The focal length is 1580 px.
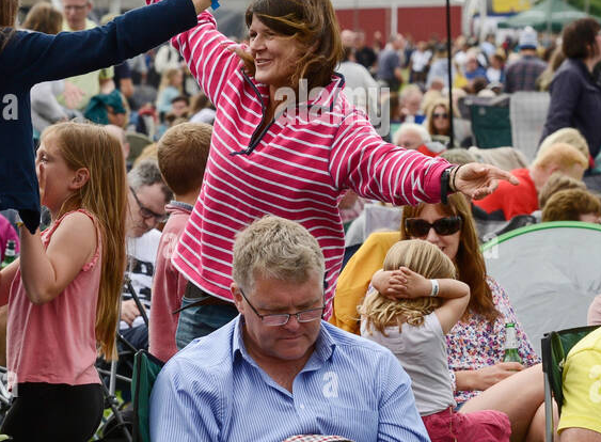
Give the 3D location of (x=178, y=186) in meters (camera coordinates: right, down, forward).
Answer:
(-0.42, -0.12, 5.43)

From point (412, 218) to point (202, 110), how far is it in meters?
5.88

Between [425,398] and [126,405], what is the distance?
1753mm

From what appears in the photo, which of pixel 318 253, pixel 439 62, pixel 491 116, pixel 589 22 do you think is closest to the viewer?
pixel 318 253

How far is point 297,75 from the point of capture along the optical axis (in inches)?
173

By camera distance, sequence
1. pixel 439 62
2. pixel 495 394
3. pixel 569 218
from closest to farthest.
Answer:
pixel 495 394
pixel 569 218
pixel 439 62

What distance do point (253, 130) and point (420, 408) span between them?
1058 millimetres

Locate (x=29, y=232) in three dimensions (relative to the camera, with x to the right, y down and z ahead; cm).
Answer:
(-73, 3, 429)

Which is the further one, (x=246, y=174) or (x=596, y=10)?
(x=596, y=10)

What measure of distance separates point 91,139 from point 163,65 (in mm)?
15399

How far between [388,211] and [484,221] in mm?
630

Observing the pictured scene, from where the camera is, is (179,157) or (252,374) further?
(179,157)

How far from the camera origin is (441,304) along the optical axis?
508 centimetres

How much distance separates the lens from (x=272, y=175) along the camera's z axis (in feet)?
14.4

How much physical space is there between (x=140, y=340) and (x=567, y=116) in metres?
4.23

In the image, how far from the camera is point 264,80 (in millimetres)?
4382

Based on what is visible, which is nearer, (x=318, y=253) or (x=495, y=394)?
(x=318, y=253)

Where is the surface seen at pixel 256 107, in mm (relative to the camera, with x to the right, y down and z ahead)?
(-125, -324, 4494)

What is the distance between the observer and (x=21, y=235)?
4.28m

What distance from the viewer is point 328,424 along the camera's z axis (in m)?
3.84

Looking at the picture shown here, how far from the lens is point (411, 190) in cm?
409

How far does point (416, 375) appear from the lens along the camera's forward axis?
4.89 m

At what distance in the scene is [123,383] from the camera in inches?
263
